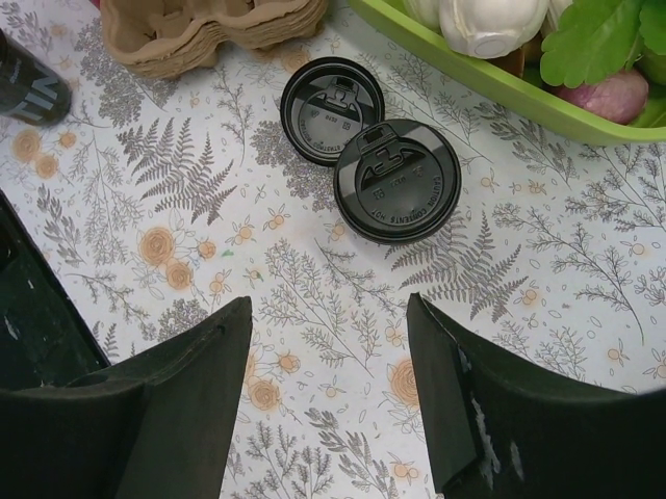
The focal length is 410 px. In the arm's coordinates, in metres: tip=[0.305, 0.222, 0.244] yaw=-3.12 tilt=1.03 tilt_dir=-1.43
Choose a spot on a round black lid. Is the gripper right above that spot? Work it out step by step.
Round black lid: pixel (398, 182)
Going straight down, the gripper lands at: (381, 312)
Error right in the picture ~ 0.021 m
Error up in the picture ~ 0.087 m
Picture right, in the arm's axes = (cos(yaw), sin(yaw)) = (cos(-3.12), sin(-3.12)) = (-1.000, -0.022)
Picture up, in the arm's axes = (-sin(yaw), cos(yaw)) = (0.022, -1.000)
Move = error right * picture right + error up * picture up = 0.021 * (-1.000, -0.022) + 0.087 * (0.022, -1.000) = (-0.019, -0.087) m
Target = tip + move = (0.305, 0.222) + (-0.019, -0.087) = (0.286, 0.135) m
Length of the move = sqrt((-0.019)**2 + (-0.087)**2) = 0.089 m
Lined up (within 0.02 m)? 0.089 >= 0.02, so no
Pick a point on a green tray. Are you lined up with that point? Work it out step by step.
Green tray: pixel (489, 88)
Going straight down, the gripper lands at: (381, 312)
Error right in the picture ~ 0.095 m
Error up in the picture ~ 0.181 m
Picture right, in the arm's axes = (cos(yaw), sin(yaw)) = (cos(-3.12), sin(-3.12)) = (-1.000, -0.022)
Picture up, in the arm's axes = (-sin(yaw), cos(yaw)) = (0.022, -1.000)
Move = error right * picture right + error up * picture up = 0.095 * (-1.000, -0.022) + 0.181 * (0.022, -1.000) = (-0.091, -0.183) m
Target = tip + move = (0.305, 0.222) + (-0.091, -0.183) = (0.214, 0.039) m
Length of the move = sqrt((-0.091)**2 + (-0.183)**2) = 0.204 m
Lined up (within 0.02 m)? 0.204 >= 0.02, so no
